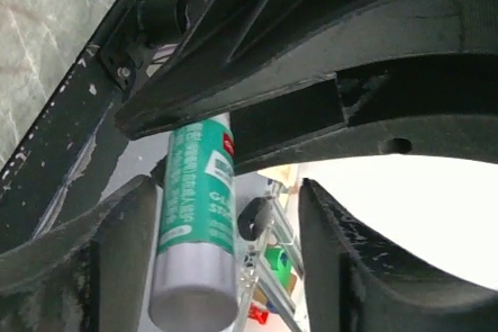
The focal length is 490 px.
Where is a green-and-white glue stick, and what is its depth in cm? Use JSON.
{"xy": [193, 297], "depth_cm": 10.6}
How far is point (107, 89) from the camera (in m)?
0.546
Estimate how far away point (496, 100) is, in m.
0.132
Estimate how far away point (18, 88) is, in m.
0.441
